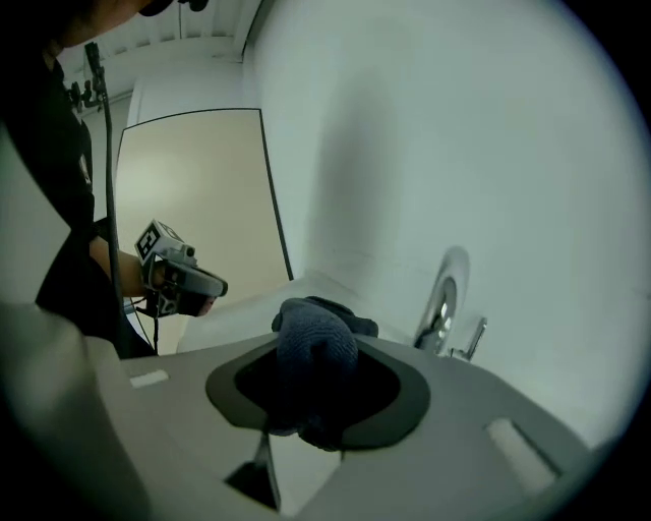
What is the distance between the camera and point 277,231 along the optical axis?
0.863 m

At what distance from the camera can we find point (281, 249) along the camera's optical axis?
2.883 ft

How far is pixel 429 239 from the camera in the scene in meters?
0.227

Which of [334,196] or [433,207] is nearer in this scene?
[433,207]

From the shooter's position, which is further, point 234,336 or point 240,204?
point 240,204

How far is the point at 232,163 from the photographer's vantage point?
713 mm

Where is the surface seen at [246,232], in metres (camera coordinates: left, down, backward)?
(0.397, -0.131, -0.783)

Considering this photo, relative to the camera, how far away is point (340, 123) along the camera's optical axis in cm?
31.7

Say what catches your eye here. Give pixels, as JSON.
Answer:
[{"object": "faucet", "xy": [439, 304]}, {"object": "cloth", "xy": [315, 342]}]

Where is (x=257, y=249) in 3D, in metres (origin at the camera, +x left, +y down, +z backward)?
(0.344, -0.038, -0.817)

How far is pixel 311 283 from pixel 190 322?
17.67 inches

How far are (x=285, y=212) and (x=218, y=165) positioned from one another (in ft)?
1.551

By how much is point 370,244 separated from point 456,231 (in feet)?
0.602

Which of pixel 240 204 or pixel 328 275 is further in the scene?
pixel 240 204

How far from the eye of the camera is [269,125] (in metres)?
0.699

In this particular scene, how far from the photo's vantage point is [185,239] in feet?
2.072

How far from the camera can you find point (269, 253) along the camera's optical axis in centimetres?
84.6

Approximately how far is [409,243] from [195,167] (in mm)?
1012
